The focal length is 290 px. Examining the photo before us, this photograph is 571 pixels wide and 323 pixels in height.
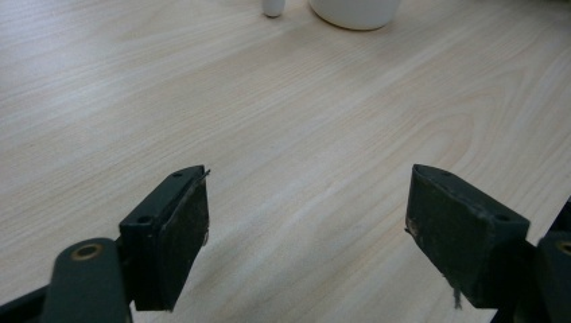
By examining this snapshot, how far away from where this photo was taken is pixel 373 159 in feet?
0.50

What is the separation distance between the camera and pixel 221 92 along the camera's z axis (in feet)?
0.56

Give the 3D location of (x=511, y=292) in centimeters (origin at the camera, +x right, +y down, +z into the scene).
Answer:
(4.9, 2.9, 6.4)

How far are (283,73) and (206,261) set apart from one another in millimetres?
121

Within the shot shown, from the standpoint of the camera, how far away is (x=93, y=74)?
0.547 ft

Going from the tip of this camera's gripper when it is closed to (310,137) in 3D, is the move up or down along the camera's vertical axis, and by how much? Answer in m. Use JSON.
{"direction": "up", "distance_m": 0.020}

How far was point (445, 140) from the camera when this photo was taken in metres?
0.17

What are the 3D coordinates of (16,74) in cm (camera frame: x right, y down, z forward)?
(-14.9, -4.8, 16.1)

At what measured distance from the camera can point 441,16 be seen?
245 millimetres

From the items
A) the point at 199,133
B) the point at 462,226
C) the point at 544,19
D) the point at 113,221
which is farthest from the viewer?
the point at 544,19

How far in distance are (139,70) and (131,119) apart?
0.128 feet

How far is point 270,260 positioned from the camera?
118mm

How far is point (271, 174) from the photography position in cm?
14.1

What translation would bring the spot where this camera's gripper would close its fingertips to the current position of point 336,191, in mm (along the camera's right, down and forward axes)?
(14, 7, 25)

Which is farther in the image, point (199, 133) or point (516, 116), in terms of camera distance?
point (516, 116)

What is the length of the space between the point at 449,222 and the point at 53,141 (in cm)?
16.8

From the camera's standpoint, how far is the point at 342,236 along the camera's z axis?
0.416 ft

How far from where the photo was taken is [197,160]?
14.1 cm

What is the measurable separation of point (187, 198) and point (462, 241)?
0.231ft

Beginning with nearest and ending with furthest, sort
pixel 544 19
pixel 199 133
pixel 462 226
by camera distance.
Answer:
pixel 462 226 → pixel 199 133 → pixel 544 19

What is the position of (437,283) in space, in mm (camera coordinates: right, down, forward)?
(62, 50, 119)

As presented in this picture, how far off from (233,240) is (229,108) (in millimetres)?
76

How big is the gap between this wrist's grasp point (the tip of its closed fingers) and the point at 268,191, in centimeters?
2.9

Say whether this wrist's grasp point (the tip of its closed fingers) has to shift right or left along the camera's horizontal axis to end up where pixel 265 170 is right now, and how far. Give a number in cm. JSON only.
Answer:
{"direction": "left", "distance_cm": 1.9}

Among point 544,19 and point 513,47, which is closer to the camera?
point 513,47
